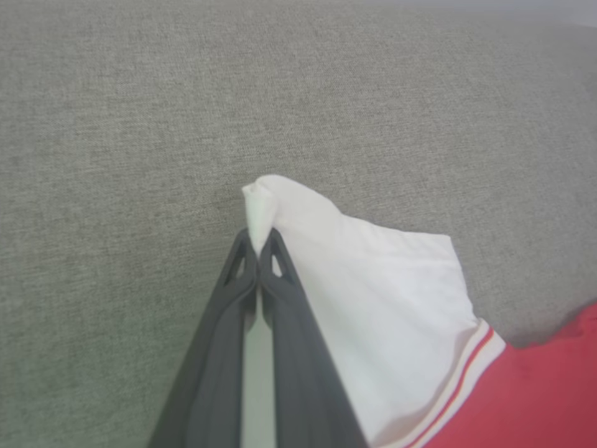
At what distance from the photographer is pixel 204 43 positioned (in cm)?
16.9

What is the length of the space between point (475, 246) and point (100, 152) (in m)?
0.210

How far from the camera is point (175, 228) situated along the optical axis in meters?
0.137

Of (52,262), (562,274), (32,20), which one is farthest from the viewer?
(562,274)

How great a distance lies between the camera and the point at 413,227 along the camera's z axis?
17.7cm

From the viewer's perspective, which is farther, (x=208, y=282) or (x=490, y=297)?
(x=490, y=297)

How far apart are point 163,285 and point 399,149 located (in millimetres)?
151

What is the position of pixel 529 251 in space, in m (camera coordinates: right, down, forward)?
(0.146, 0.017, 0.202)

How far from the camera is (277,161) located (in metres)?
0.161

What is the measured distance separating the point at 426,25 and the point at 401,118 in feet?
0.329

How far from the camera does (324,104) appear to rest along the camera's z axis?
0.591 ft

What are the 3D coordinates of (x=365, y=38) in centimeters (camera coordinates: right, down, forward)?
(4.7, -12.9, 20.9)

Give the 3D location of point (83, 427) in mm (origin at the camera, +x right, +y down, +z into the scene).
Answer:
(-84, 80, 112)

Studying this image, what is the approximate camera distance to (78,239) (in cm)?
12.3

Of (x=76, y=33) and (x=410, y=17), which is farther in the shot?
(x=410, y=17)

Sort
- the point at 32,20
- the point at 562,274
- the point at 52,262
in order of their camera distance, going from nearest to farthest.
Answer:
1. the point at 52,262
2. the point at 32,20
3. the point at 562,274

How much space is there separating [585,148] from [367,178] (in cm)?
20.7

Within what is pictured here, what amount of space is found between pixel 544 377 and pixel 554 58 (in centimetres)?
27.0

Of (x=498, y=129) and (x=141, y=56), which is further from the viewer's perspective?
(x=498, y=129)

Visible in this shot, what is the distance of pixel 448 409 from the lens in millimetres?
159

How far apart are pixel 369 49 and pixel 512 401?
0.227m

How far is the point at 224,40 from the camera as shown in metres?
0.174

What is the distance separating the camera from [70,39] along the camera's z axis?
0.145 metres
